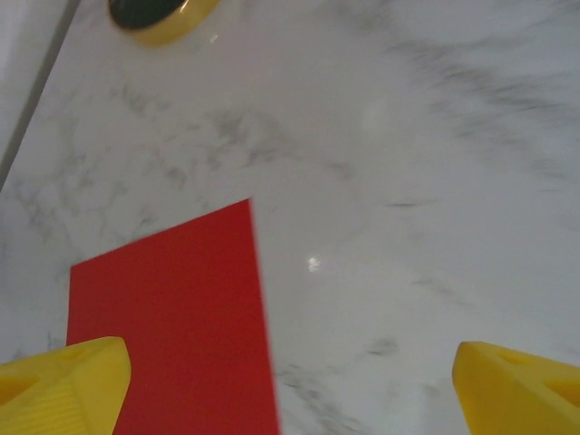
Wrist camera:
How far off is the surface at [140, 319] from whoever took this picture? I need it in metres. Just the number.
0.257
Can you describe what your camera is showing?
A flat red sheet lies on a white surface with grey marbling, with a round gold-rimmed object near the top and yellow gripper fingers at the lower edges.
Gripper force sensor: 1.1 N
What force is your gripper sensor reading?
The gripper force sensor reads 1.1 N.
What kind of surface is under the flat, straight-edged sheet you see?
A marble-patterned surface.
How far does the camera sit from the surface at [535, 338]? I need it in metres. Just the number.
0.144
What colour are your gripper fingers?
Your gripper fingers are yellow.
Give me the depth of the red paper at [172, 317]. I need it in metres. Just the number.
0.242
